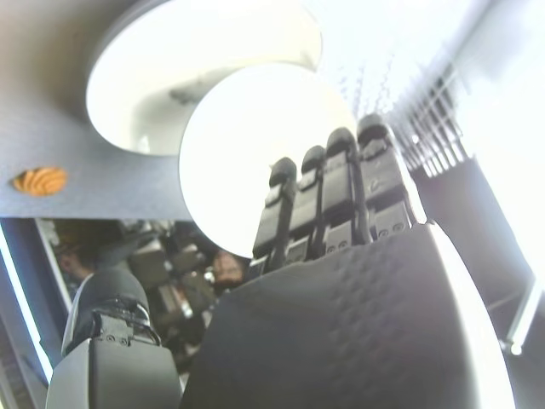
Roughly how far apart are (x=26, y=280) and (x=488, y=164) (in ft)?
2.920

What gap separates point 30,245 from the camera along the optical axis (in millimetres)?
523

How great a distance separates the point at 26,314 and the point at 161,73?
1.620 ft

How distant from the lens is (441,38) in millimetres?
405

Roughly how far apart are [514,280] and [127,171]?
31.58 inches

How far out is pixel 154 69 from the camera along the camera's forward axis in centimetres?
21.6

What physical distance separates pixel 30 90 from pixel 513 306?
87.1cm

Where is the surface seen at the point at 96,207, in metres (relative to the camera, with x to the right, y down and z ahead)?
(-0.275, -0.014, 0.395)

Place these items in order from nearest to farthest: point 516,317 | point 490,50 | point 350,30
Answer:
1. point 350,30
2. point 490,50
3. point 516,317

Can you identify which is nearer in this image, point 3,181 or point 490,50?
point 3,181

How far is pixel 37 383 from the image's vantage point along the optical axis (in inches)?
16.63

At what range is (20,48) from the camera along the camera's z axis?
0.153 meters

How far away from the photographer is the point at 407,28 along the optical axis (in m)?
0.339

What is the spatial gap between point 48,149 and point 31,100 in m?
0.067

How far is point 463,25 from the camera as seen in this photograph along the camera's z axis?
398 millimetres

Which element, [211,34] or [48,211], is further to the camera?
[48,211]

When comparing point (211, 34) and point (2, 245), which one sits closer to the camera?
point (211, 34)

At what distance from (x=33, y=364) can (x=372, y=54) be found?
67.4 centimetres

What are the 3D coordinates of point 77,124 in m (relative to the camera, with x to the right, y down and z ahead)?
(-0.179, -0.077, 0.232)

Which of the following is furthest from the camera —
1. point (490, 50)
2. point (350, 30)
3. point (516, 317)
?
point (516, 317)

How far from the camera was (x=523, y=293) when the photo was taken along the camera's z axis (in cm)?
62.4

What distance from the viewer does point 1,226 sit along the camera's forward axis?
0.490m

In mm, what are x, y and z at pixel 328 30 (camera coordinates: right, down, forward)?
(36, -181, 271)
